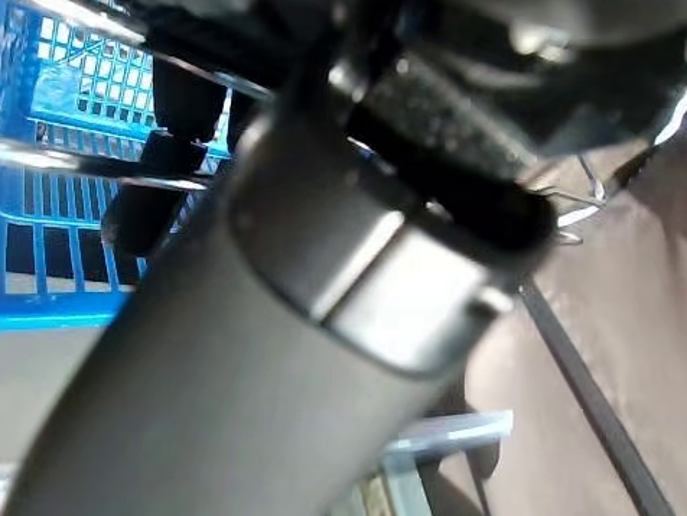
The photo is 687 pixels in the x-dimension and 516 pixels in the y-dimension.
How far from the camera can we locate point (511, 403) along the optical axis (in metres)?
1.116

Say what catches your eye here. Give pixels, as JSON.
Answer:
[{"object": "wire handle", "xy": [33, 152]}]

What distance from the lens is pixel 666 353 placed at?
0.849 metres

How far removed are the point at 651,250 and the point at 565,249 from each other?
0.557 feet

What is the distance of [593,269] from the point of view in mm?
973

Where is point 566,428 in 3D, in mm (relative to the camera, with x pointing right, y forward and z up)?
(522, 1022, -399)

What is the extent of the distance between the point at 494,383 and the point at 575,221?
46.6cm

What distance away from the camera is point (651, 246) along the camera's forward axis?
0.912 meters

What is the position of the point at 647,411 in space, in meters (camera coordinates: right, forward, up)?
(0.599, 0.855, -0.302)

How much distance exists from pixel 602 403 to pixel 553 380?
0.143 metres

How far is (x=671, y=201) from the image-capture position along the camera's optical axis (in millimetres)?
891

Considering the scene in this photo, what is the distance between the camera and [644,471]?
87.3 cm

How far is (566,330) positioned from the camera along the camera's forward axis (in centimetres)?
97.1

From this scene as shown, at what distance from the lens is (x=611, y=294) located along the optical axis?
0.940m
